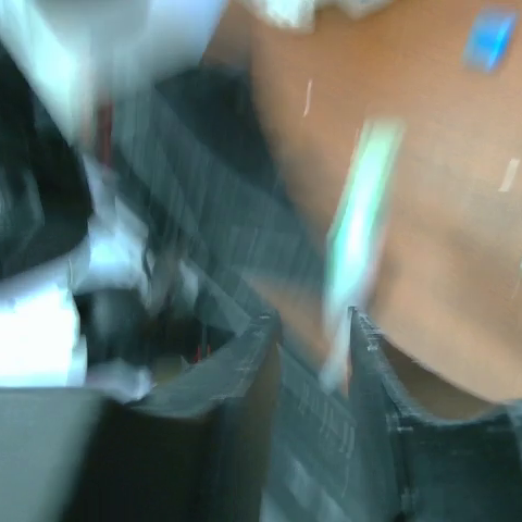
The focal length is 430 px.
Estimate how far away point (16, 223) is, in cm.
21.8
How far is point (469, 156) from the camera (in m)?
0.359
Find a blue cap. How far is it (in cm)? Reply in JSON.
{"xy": [491, 37], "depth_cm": 36.1}
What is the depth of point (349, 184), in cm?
41.4
